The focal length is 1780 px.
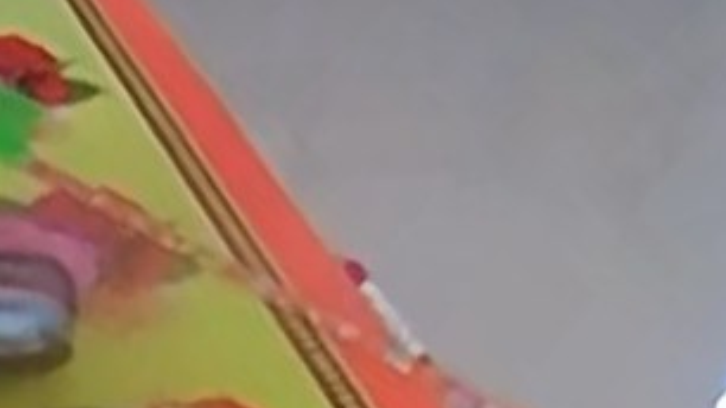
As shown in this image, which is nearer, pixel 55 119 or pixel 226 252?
pixel 226 252

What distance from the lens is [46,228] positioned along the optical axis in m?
1.060

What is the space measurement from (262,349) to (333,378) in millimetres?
44

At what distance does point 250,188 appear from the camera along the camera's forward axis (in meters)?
1.155

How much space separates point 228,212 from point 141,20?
261 millimetres

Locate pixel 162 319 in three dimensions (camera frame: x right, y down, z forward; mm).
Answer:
(-115, 66, 1012)

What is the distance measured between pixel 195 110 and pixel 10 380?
0.319 m

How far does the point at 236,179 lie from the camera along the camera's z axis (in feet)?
3.802

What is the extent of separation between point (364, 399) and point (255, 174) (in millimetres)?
218

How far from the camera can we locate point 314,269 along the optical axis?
3.550 feet

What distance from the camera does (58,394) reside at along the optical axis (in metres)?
0.966

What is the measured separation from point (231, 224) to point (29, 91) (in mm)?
205

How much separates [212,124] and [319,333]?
231mm

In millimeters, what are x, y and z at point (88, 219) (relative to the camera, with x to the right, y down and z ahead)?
(-167, 9, 1078)

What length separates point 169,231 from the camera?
1073 millimetres

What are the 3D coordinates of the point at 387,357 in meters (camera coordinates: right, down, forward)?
(0.014, 0.089, 1.031)

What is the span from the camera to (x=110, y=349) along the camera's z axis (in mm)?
988

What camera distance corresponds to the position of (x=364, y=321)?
41.11 inches

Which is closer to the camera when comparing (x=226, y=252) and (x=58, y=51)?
(x=226, y=252)

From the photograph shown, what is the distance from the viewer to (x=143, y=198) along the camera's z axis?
111.2 centimetres
